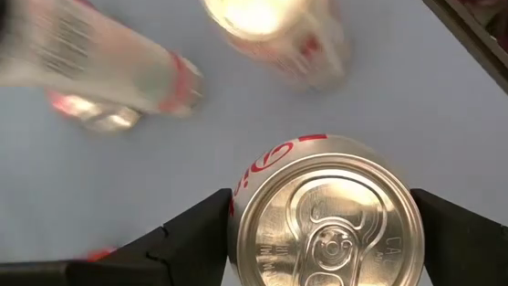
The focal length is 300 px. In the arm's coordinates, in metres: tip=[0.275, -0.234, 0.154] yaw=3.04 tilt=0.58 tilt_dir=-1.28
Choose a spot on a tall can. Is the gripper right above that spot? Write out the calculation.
Tall can: pixel (71, 53)
Where the gripper would land: (322, 203)
Offset right in the image: about -0.140 m
Offset up in the image: about 0.082 m
Image right, in the arm's axes = (cos(yaw), sin(yaw)) = (cos(3.04), sin(3.04)) = (-0.995, 0.101)
Image up, in the arm's axes = (-sin(yaw), cos(yaw)) = (-0.101, -0.995)
Move = offset right * image right + offset up * image up = -0.140 * (-0.995, 0.101) + 0.082 * (-0.101, -0.995) = (0.131, -0.096) m
Target = tip + move = (0.275, -0.234) + (0.131, -0.096) = (0.406, -0.330) m
Distance to move = sqrt(0.131^2 + (-0.096)^2) = 0.162 m
Lined up (within 0.02 m)? 0.162 >= 0.02, so no
